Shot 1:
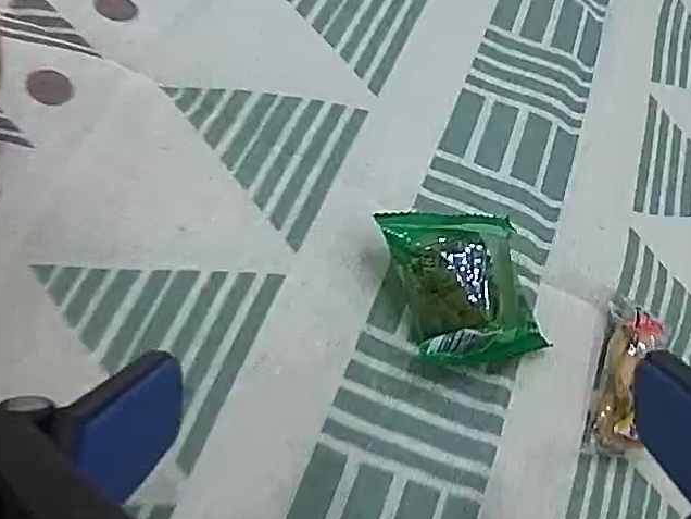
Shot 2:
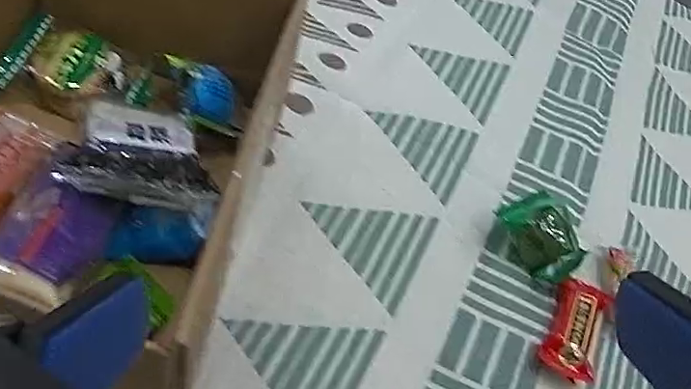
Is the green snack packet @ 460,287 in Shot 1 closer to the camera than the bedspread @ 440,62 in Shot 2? Yep.
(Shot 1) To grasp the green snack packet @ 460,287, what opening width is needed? 37 mm.
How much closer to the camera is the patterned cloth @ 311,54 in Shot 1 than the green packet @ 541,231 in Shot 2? 72 mm.
